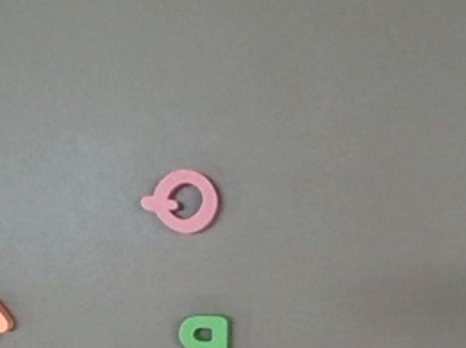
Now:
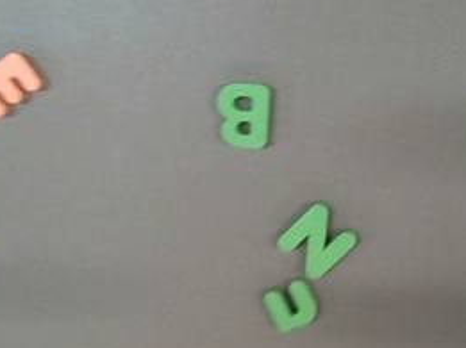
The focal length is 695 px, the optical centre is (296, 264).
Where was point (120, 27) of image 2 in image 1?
[86, 270]
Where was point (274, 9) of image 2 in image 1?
[228, 247]
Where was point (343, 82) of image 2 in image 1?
[297, 309]
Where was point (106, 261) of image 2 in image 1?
out of view
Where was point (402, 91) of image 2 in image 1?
[352, 314]
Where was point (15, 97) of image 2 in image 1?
out of view
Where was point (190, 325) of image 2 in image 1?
out of view
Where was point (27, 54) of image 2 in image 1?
out of view
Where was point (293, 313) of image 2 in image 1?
out of view
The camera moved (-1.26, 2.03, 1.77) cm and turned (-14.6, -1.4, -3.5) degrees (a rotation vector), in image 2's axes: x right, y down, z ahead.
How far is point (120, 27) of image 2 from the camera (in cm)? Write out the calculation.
In image 1: (86, 270)
Lens distortion: small
Corrected for the turn = (86, 270) rotated by (14.6, 1.4, 3.5) degrees = (103, 77)
Shift in y = 77 - 27 = 50 px
Pixels from centre = 77 - 264 = -187 px
Depth = (focal length * move down - pixels from centre * move ahead) / shift = (695 * 2.03 - (-187) * 1.77) / 50 = (1410.85 - (-330.99)) / 50 = 1741.84 / 50 = 34.8 cm
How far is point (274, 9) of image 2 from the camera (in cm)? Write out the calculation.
In image 1: (228, 247)
Lens distortion: small
Corrected for the turn = (228, 247) rotated by (14.6, 1.4, 3.5) degrees = (250, 61)
Shift in y = 61 - 9 = 52 px
Pixels from centre = 61 - 264 = -203 px
Depth = (focal length * move down - pixels from centre * move ahead) / shift = (695 * 2.03 - (-203) * 1.77) / 52 = (1410.85 - (-359.31)) / 52 = 1770.16 / 52 = 34.0 cm
